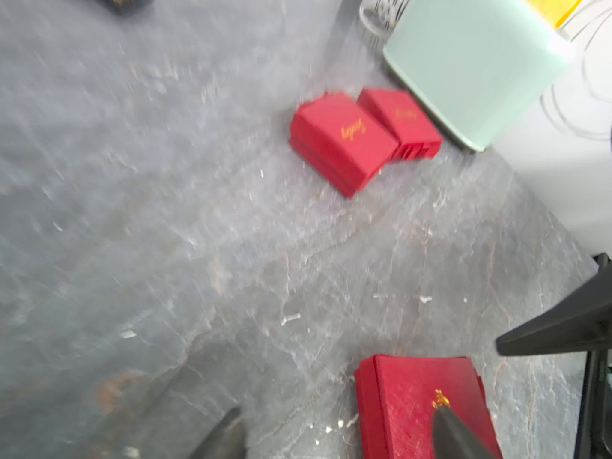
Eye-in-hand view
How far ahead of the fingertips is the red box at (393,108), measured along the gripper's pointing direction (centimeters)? 31.7 centimeters.
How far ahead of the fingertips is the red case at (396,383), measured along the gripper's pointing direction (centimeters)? 5.9 centimeters.
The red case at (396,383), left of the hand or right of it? Right.
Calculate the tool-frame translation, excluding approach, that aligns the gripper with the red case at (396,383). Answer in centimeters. Right by 3.5 centimeters, down by 5.6 centimeters.
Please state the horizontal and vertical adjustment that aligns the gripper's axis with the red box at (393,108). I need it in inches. Right by 2.6 inches, up by 3.0 inches.
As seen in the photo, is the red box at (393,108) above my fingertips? Yes.
